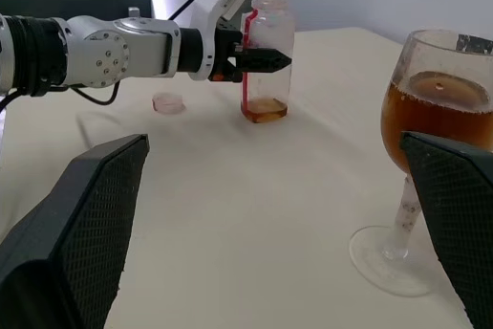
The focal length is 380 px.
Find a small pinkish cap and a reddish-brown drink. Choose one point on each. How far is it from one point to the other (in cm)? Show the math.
Small pinkish cap: pixel (167, 103), depth ≈ 53.1 cm
Reddish-brown drink: pixel (445, 113), depth ≈ 22.0 cm
Offset across the image ≈ 22.1 cm
Depth offset = 53.1 - 22.0 = 31.1 cm
Total distance = √(offset across the image² + depth offset²) = √(22.1² + 31.1²) = 38.2 cm
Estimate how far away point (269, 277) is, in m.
0.291
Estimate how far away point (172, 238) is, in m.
0.320
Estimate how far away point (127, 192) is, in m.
0.086
